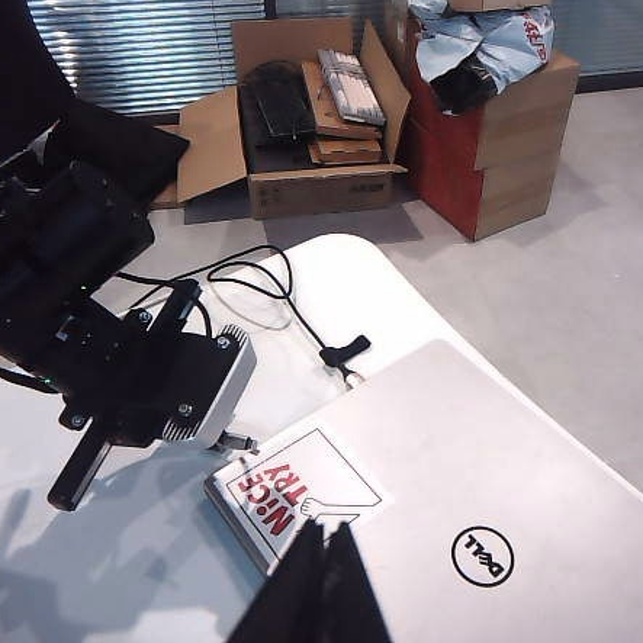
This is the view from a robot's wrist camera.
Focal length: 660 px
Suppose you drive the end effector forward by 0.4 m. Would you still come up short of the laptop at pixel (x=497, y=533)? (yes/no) No.
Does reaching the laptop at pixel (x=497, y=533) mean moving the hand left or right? Right for the laptop at pixel (x=497, y=533).
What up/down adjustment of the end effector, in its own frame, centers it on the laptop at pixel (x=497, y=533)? Move the gripper 0.284 m down.
